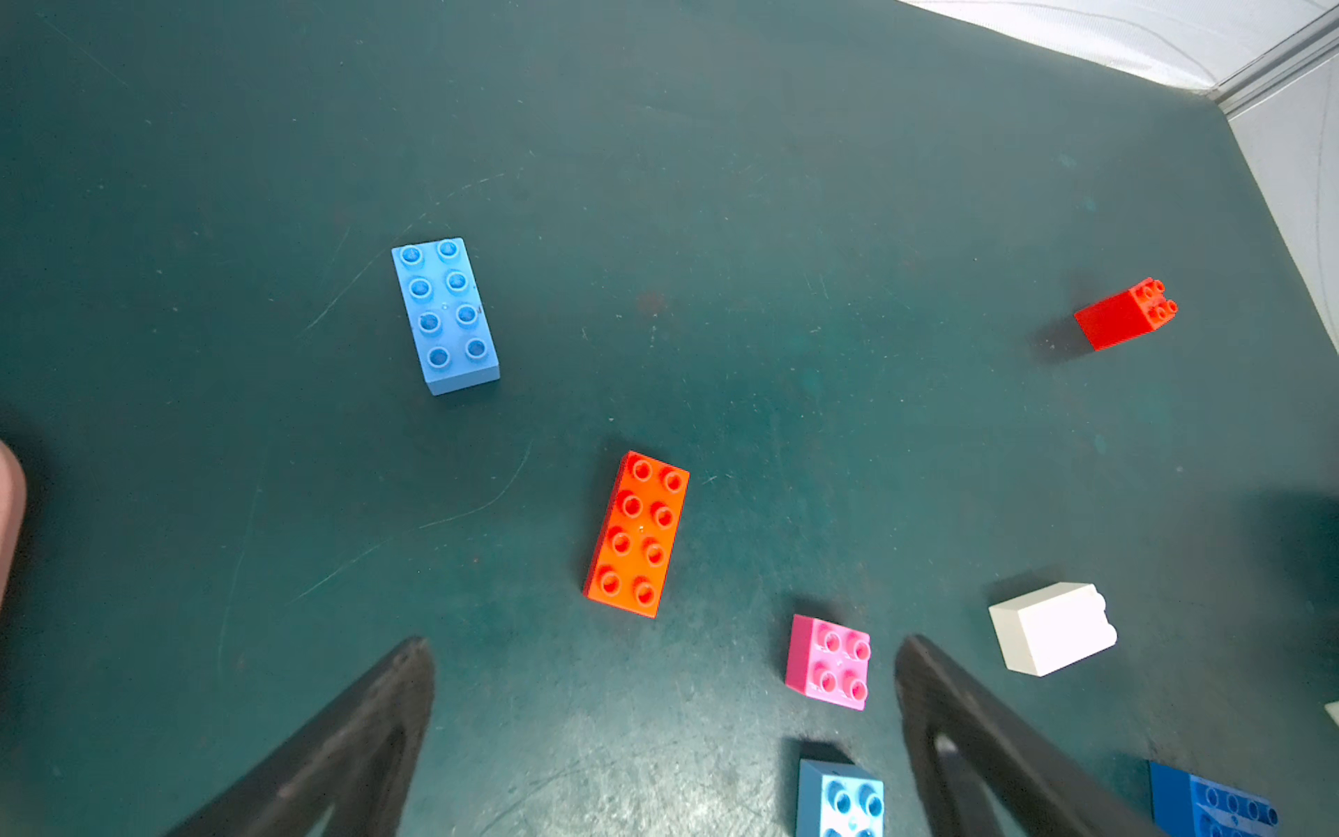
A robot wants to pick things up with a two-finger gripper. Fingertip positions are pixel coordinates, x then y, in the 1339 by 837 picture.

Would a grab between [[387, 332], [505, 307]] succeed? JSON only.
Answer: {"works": true}

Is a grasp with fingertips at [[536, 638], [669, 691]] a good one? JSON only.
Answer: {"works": false, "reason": "misses"}

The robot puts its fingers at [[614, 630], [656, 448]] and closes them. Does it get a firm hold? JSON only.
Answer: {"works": true}

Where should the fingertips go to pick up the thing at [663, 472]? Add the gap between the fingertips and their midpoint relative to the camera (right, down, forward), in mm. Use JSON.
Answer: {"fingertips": [[580, 514], [687, 550]], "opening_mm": 54, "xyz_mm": [-14, 55, 222]}

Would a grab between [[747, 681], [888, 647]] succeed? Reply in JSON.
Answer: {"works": true}

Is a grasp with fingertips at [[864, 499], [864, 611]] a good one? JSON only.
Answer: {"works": false, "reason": "misses"}

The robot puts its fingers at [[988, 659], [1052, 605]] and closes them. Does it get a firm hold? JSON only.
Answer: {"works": false, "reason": "finger_hits_object"}

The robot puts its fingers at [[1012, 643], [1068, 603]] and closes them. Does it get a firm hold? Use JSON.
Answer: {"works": false, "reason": "too_narrow"}

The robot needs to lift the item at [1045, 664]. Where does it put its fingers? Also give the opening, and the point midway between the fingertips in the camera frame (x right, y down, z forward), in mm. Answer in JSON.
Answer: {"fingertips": [[1023, 573], [1059, 674]], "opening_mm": 53, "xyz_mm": [220, 117, 273]}

